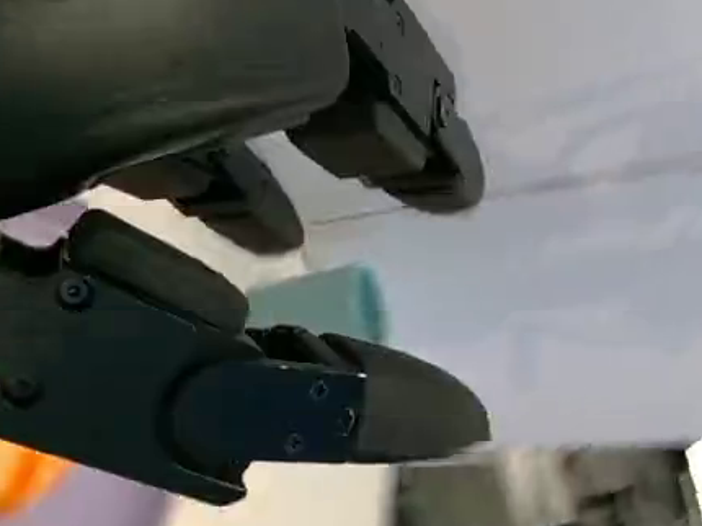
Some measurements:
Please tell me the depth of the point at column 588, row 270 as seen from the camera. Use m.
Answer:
0.577
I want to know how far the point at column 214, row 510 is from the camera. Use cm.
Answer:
42.6
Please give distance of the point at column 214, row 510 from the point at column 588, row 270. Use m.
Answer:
0.374
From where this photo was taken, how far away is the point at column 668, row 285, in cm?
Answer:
56.7
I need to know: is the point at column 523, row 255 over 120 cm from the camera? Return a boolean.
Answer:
False
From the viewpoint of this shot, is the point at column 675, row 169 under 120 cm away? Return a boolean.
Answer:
True
